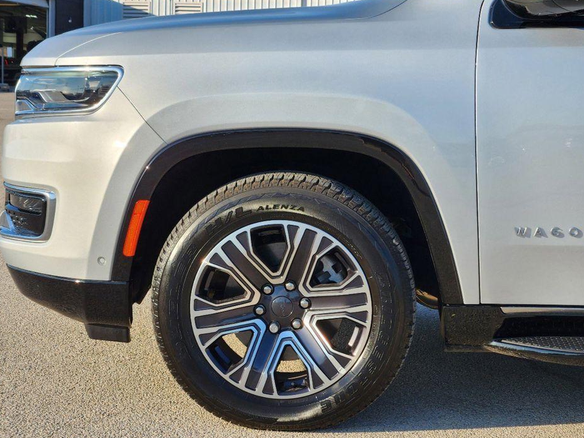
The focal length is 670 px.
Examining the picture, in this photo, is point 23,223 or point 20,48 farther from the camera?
point 20,48

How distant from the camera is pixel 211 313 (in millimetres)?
2385

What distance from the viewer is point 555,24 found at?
2200 millimetres

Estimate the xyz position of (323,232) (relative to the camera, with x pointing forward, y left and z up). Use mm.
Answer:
(2323, -110, -48)

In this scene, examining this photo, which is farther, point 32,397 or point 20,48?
point 20,48

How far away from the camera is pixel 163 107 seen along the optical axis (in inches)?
88.7

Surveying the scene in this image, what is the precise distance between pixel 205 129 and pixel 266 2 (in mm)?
26793

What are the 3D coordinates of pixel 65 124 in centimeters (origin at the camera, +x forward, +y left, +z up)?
(229, 78, 33)

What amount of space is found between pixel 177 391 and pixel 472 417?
117cm

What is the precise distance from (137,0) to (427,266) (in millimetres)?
29369

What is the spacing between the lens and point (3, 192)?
6.79m

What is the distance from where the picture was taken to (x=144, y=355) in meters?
3.07

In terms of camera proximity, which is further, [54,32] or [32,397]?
[54,32]

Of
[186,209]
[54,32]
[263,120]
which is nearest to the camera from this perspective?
[263,120]

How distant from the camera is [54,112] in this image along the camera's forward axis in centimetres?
234

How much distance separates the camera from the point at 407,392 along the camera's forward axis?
2800mm

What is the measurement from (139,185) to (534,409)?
1775 millimetres

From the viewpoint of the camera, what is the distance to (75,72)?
2.34 meters

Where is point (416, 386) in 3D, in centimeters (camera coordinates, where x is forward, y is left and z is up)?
(286, -53, -72)

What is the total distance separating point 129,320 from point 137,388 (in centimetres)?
46

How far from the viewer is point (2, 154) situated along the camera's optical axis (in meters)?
2.53

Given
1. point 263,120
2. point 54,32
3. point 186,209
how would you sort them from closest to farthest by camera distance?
point 263,120 < point 186,209 < point 54,32

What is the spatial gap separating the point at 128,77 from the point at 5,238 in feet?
2.68
